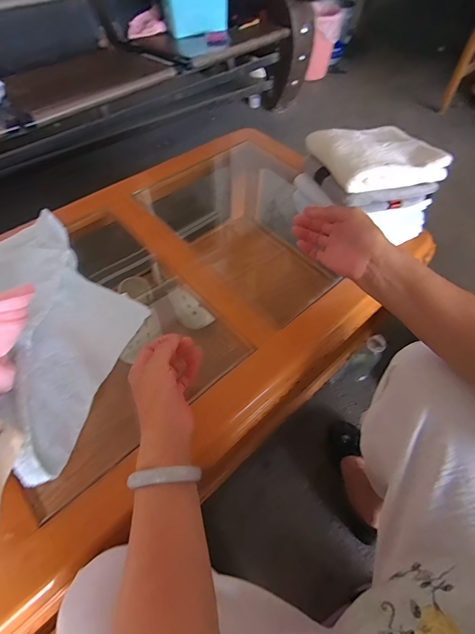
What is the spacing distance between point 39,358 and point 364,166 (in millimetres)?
564

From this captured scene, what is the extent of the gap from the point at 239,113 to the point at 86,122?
0.974 metres

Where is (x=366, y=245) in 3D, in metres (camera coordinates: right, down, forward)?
(0.151, -0.083, 0.395)

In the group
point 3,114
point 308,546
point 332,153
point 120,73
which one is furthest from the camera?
point 120,73

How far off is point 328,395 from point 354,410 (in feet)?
0.231

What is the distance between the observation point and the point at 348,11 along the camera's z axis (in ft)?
6.031

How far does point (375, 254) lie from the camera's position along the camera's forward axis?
390 millimetres

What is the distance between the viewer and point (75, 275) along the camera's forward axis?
571 millimetres

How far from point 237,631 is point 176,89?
4.786 ft

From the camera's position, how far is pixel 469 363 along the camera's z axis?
381 mm

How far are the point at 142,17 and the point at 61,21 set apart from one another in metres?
0.311

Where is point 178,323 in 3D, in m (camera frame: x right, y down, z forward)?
(-0.154, 0.018, 0.887)

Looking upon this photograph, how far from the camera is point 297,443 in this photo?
0.780m

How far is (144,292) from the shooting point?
36.38 inches

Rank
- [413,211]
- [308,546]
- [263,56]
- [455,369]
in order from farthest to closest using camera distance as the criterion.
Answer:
[263,56] → [308,546] → [413,211] → [455,369]

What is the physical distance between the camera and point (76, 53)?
1389 mm

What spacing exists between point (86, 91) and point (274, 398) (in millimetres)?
1372

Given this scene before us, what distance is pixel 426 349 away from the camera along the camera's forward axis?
405 mm

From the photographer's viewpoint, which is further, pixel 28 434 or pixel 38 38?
pixel 38 38

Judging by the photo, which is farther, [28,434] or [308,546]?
[308,546]

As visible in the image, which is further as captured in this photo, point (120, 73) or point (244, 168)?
point (120, 73)

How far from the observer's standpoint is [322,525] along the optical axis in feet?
2.356

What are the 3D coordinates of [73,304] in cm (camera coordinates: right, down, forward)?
(-26.3, -2.0, 54.2)
